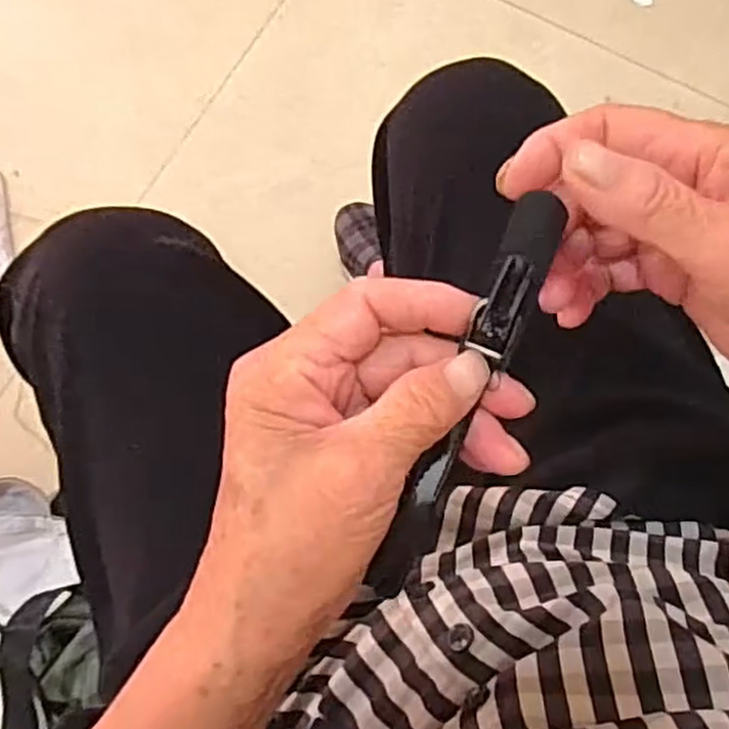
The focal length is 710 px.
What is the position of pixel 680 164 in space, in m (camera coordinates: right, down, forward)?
(0.101, -0.064, 0.209)

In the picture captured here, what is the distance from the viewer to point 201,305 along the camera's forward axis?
46.5 centimetres

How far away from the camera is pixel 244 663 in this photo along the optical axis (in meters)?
0.22

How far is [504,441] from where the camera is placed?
0.24m

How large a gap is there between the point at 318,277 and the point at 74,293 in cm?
45.2

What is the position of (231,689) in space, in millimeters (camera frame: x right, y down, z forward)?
(-34, 93, 224)

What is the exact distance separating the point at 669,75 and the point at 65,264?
76.1cm

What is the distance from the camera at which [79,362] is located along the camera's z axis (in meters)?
0.41

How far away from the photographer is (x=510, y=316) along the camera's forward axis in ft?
0.74

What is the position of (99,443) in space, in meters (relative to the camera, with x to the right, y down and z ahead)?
(-0.127, 0.040, 0.414)

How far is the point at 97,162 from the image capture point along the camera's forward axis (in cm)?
95.9

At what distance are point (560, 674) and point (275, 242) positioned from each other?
2.259 feet

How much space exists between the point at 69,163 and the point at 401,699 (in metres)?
0.84

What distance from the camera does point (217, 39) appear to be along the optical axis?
969mm

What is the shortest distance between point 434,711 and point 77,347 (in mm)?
253

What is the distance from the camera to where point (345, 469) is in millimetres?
208

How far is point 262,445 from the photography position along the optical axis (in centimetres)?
21.9
